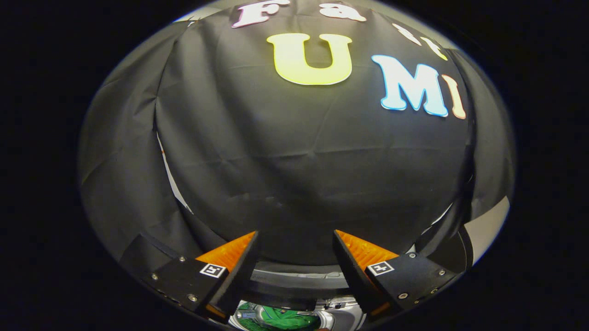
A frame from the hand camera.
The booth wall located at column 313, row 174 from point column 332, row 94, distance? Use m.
0.340 metres
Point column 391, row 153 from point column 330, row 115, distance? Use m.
0.299 metres
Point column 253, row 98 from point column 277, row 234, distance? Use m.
0.600 metres
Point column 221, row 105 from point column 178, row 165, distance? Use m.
0.298 metres
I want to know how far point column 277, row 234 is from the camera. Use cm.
57.5 centimetres
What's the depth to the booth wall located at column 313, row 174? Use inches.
21.3 inches
